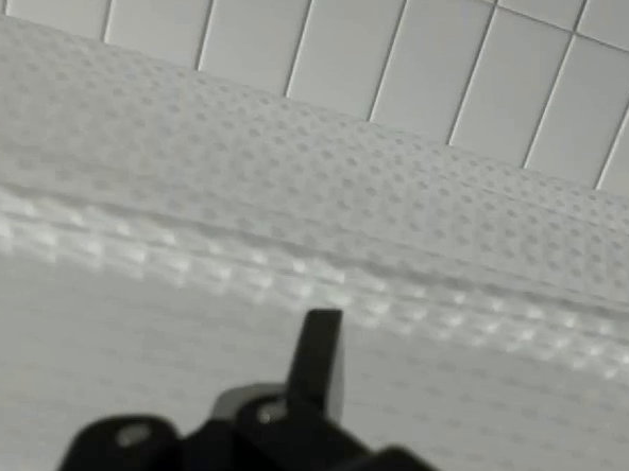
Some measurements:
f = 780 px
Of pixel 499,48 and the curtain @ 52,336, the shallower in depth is the curtain @ 52,336.
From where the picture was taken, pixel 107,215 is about 18.4 cm away.
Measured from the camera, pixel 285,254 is 18.7 cm away.
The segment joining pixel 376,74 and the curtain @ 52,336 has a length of 58.8 cm.
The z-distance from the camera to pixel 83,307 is 21.6 cm.
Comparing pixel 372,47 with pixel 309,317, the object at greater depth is pixel 372,47.
